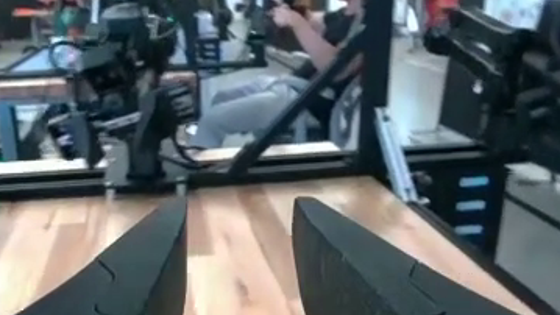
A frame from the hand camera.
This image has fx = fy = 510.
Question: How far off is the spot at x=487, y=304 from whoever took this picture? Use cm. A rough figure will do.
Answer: 7

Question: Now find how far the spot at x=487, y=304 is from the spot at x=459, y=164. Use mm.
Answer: 853

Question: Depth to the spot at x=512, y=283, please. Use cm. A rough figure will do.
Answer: 57

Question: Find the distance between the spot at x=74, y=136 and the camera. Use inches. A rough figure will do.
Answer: 22

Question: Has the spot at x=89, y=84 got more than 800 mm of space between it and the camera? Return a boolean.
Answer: False

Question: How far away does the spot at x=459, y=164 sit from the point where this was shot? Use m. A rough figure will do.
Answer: 0.88

